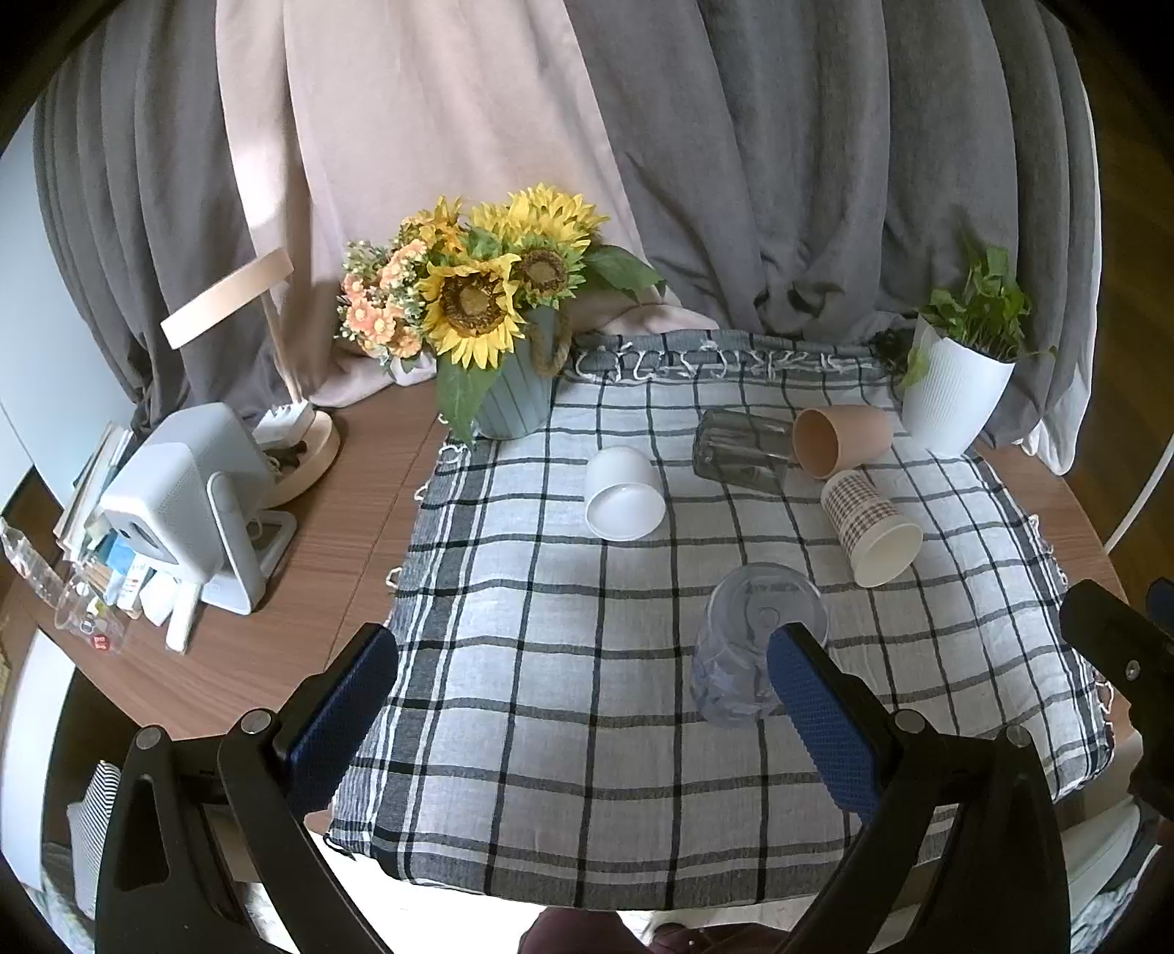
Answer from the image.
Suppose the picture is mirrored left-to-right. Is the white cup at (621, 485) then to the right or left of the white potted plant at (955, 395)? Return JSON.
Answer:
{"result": "right"}
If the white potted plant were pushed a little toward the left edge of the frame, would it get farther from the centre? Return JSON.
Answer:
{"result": "no"}
